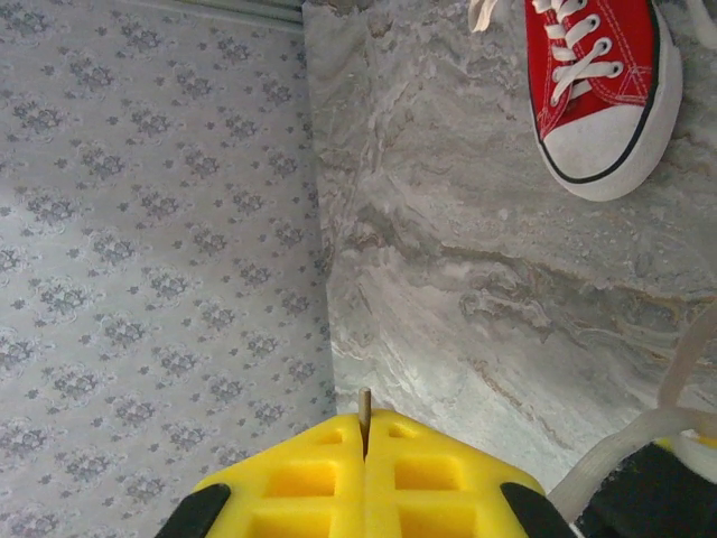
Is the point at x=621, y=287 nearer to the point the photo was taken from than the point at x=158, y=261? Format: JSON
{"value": true}
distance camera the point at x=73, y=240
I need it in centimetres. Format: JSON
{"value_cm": 57.1}
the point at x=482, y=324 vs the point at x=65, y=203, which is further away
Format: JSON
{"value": "point at x=65, y=203"}
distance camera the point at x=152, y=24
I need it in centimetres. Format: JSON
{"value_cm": 60.8}
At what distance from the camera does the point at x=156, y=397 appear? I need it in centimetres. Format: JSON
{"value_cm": 63.1}
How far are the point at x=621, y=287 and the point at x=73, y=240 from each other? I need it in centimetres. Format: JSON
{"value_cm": 62.3}
